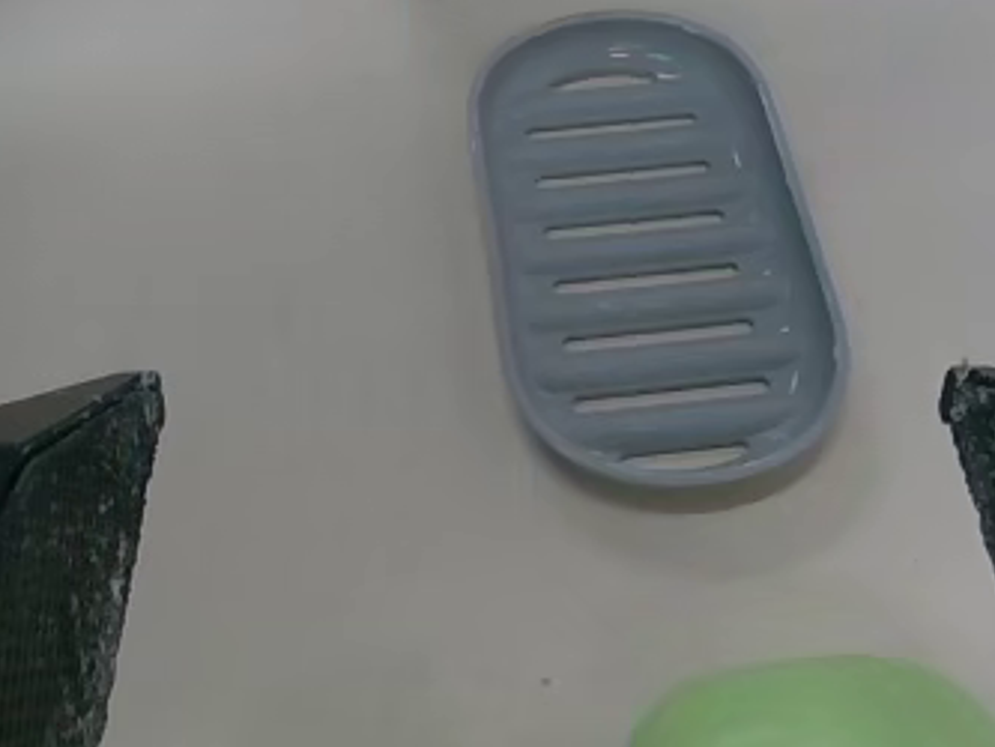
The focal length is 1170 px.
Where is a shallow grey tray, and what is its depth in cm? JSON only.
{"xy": [661, 285], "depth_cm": 21.1}
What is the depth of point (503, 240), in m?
0.220
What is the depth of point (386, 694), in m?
0.166
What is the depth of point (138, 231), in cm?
22.6
